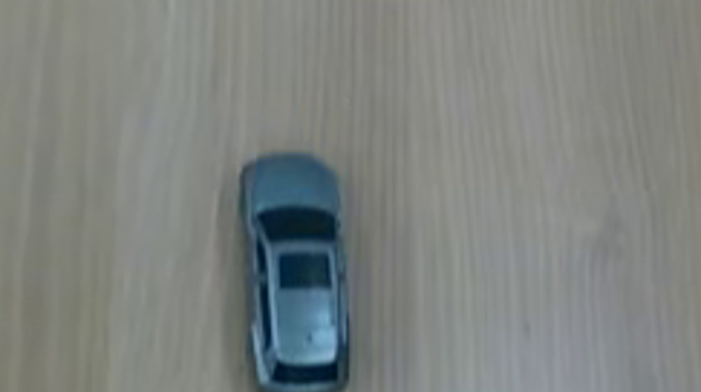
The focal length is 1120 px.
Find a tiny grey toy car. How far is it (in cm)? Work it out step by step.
Location: (287, 191)
Endpoints: (250, 279), (343, 273)
Apparent span = sqrt((343 - 250)^2 + (279 - 273)^2) = 93 px
Real span: about 2.4 cm
Depth = focal length * real span / apparent span = 1120 * 2.4 / 93 = 28.9 cm
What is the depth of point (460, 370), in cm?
31.3
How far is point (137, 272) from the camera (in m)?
0.30
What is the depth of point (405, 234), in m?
0.32
